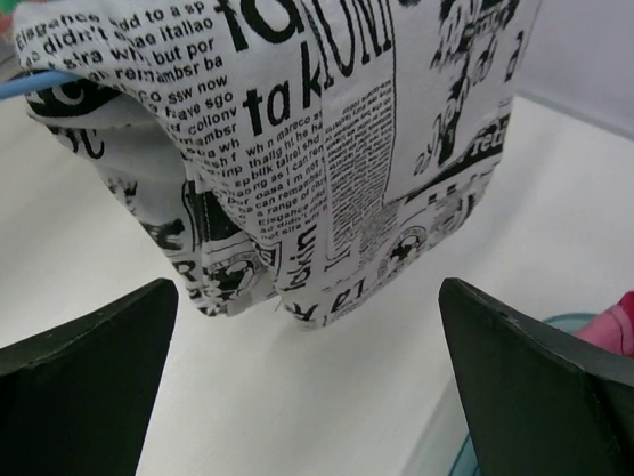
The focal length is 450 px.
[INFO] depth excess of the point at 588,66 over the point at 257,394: 13.5 cm
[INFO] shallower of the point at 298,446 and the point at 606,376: the point at 606,376
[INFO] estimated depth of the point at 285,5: 14.2 cm
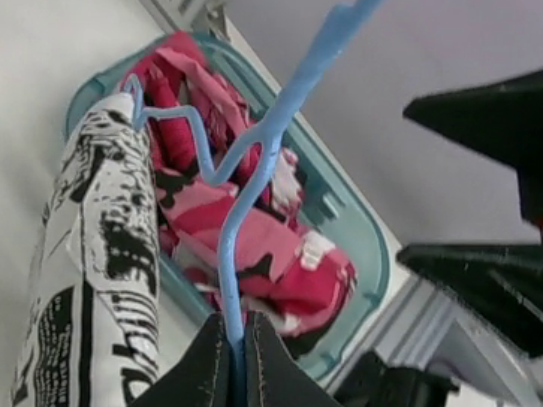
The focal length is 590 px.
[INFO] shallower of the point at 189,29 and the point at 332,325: the point at 332,325
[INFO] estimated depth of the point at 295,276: 52.0 cm
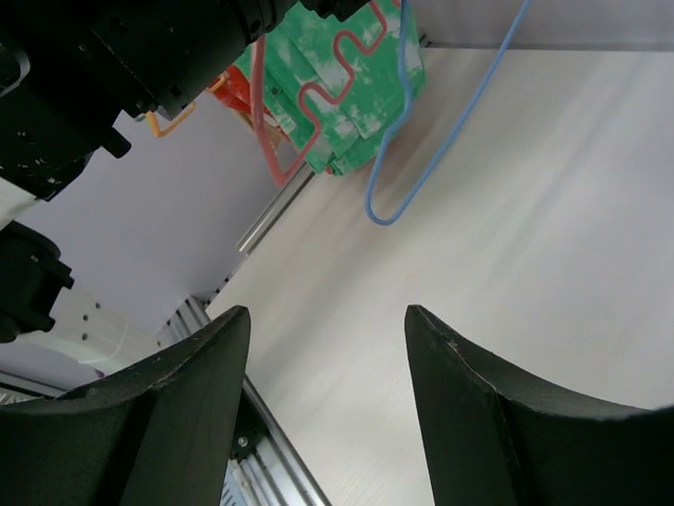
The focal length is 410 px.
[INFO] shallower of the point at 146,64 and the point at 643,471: the point at 643,471
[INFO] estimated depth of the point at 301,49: 47.6 cm
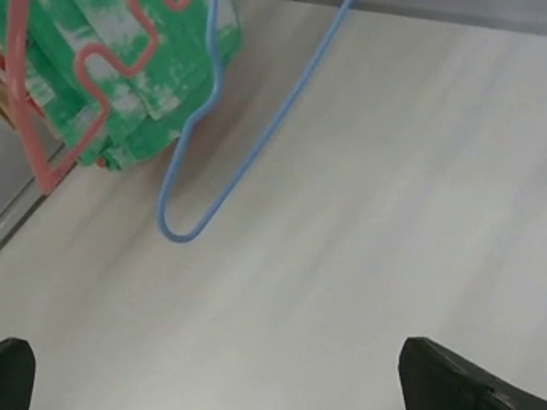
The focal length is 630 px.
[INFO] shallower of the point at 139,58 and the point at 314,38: the point at 139,58
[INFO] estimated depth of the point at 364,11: 80.8 cm
